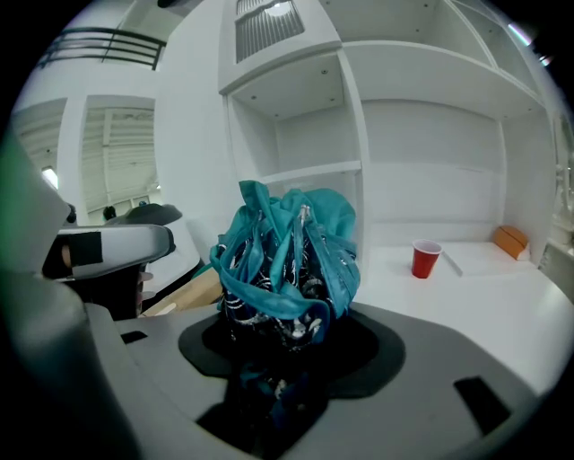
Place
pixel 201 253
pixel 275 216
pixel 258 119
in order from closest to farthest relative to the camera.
1. pixel 275 216
2. pixel 258 119
3. pixel 201 253

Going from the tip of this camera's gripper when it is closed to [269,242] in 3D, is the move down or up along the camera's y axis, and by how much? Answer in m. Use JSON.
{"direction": "up", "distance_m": 0.047}

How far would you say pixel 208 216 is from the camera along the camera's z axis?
804 millimetres

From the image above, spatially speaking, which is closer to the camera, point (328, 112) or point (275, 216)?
point (275, 216)

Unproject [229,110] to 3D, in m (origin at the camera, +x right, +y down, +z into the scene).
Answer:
(-0.149, -0.305, 0.262)

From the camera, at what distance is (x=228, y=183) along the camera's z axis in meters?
0.66

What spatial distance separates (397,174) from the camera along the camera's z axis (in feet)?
1.19

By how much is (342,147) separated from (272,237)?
0.47m

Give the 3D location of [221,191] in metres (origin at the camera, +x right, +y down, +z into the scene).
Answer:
(-0.372, -0.218, 0.695)

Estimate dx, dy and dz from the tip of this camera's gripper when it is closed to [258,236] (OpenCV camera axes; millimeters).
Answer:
(-9, -50, -31)

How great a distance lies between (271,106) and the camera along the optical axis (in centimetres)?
33.2

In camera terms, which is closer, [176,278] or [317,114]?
[317,114]

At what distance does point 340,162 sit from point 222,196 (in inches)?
24.10

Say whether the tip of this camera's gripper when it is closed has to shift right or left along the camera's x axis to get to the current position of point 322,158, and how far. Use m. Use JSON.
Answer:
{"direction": "right", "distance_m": 0.128}

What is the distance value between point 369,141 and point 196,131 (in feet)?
3.05

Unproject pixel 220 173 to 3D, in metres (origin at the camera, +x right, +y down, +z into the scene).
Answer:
(-0.366, -0.309, 0.657)

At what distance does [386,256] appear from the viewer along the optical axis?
372 mm

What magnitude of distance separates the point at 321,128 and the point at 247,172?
0.31 metres

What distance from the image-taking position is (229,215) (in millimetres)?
725

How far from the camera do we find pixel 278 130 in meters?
0.46

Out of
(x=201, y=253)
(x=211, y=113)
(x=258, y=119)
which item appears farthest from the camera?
(x=201, y=253)

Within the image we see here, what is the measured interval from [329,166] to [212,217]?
794mm

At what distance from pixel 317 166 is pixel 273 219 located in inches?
8.33

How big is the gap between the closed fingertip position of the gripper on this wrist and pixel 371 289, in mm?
266

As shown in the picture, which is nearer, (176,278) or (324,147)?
(324,147)

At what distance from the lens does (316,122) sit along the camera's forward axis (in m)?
0.40

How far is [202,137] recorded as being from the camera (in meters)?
0.63
